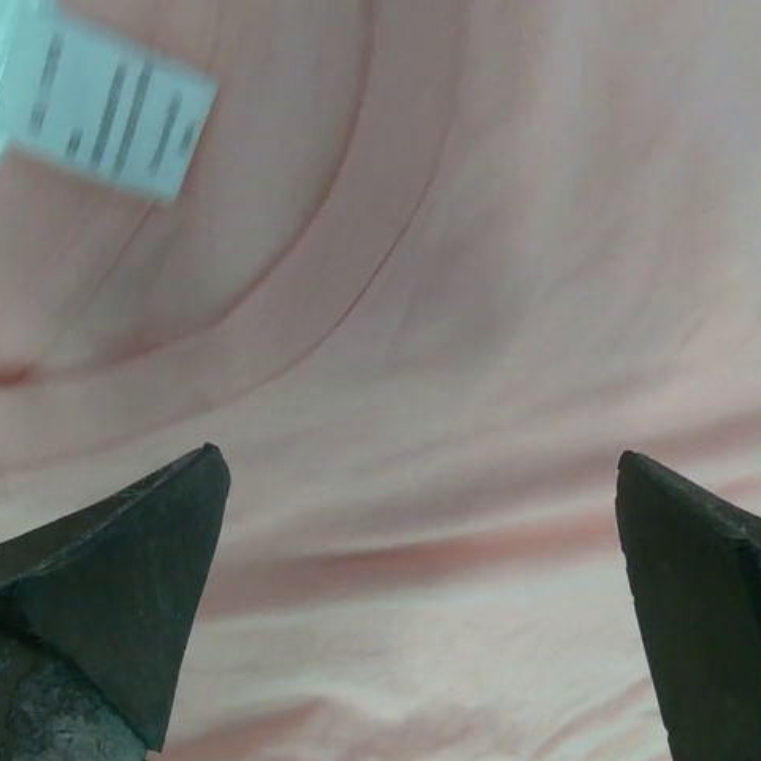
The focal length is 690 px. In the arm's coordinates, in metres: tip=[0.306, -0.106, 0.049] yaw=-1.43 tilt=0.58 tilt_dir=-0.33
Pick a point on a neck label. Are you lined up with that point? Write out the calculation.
Neck label: at (100, 107)
Spot straight below the gripper: (376, 402)
Offset right in the image: about -0.058 m
Offset up in the image: about 0.072 m
Image right, in the arm's axes = (cos(yaw), sin(yaw)) = (cos(-1.43), sin(-1.43)) = (0.140, -0.990)
Image up, in the arm's axes = (-sin(yaw), cos(yaw)) = (0.990, 0.140)
Move = offset right * image right + offset up * image up = -0.058 * (0.140, -0.990) + 0.072 * (0.990, 0.140) = (0.063, 0.068) m
New position = tip + move = (0.306, -0.106) + (0.063, 0.068) = (0.369, -0.038) m
Length of the move = sqrt(0.063^2 + 0.068^2) = 0.093 m
Lined up (within 0.02 m)? 0.093 >= 0.02, so no
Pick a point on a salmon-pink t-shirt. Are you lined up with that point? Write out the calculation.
Salmon-pink t-shirt: at (679, 230)
Spot straight below the gripper: (376, 402)
Offset right in the image: about 0.085 m
Offset up in the image: about 0.044 m
Image right, in the arm's axes = (cos(yaw), sin(yaw)) = (cos(-1.43), sin(-1.43)) = (0.140, -0.990)
Image up, in the arm's axes = (-sin(yaw), cos(yaw)) = (0.990, 0.140)
Move = offset right * image right + offset up * image up = 0.085 * (0.140, -0.990) + 0.044 * (0.990, 0.140) = (0.055, -0.078) m
New position = tip + move = (0.306, -0.106) + (0.055, -0.078) = (0.361, -0.184) m
Length of the move = sqrt(0.055^2 + (-0.078)^2) = 0.095 m
Lined up (within 0.02 m)? 0.095 >= 0.02, so no
